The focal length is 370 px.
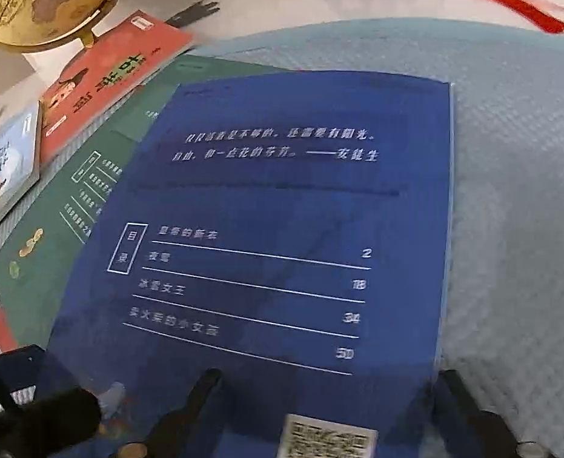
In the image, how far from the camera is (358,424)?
0.095m

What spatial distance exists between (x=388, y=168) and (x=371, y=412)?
0.294 ft

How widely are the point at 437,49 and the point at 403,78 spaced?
2.20 inches

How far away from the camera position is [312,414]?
3.93 inches

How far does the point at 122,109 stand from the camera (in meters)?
0.254

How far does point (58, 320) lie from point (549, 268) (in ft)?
0.695

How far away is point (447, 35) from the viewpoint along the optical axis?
208mm

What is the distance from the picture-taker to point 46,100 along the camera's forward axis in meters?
0.352

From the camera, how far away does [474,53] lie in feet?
0.615

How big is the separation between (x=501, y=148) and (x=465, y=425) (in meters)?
0.125

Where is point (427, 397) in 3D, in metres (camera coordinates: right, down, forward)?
(0.042, 0.048, 0.095)

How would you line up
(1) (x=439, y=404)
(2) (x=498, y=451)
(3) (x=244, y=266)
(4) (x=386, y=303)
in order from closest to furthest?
(2) (x=498, y=451) → (1) (x=439, y=404) → (4) (x=386, y=303) → (3) (x=244, y=266)

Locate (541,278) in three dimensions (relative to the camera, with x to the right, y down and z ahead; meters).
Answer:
(0.094, 0.016, 0.112)

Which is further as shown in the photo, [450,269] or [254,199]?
[254,199]

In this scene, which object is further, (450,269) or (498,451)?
(450,269)

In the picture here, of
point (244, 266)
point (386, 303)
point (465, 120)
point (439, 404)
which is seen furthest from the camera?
point (465, 120)

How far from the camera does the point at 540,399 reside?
9.0 centimetres

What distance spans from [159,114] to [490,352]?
0.208 metres

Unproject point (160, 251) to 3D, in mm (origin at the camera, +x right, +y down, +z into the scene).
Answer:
(-50, 8, 149)

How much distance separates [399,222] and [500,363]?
0.197 ft

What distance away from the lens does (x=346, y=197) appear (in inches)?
5.40

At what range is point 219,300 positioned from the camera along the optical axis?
12.9 centimetres

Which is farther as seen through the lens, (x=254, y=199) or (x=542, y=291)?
(x=254, y=199)
